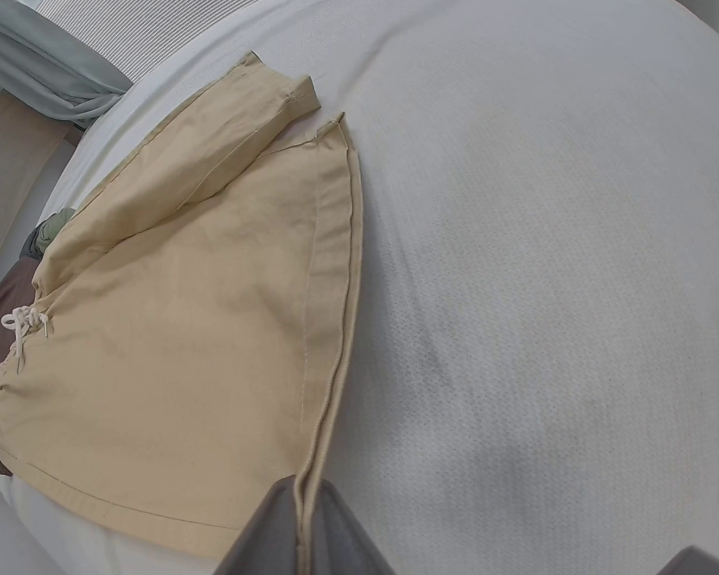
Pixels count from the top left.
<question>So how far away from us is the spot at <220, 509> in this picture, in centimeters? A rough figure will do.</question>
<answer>About 10cm from the camera.</answer>
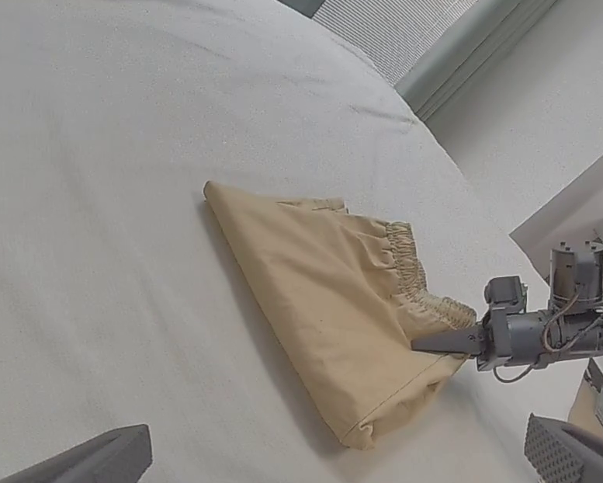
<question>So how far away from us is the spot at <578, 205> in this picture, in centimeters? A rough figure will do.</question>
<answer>About 212cm from the camera.</answer>
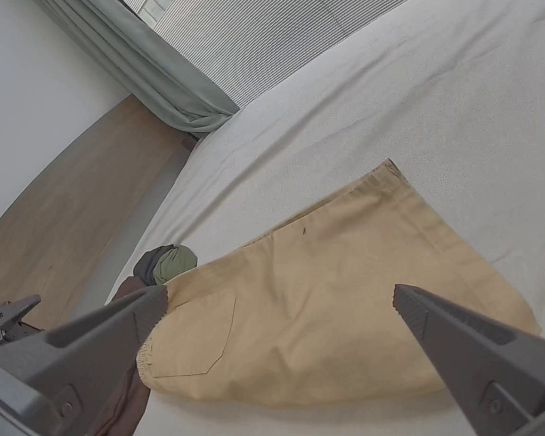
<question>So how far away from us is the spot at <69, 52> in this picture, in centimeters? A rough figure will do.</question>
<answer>About 88cm from the camera.</answer>
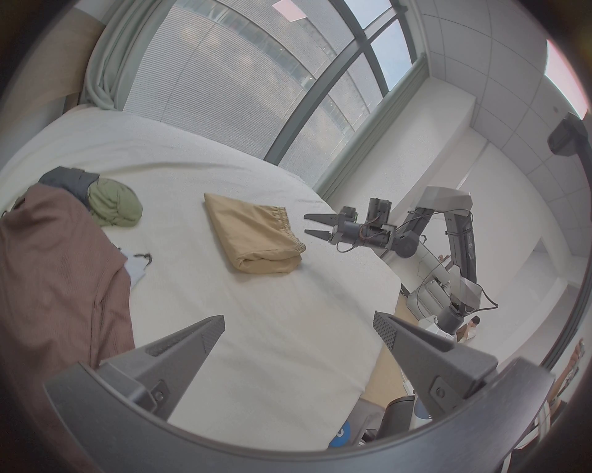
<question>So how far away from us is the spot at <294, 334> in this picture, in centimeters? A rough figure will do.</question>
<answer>About 28cm from the camera.</answer>
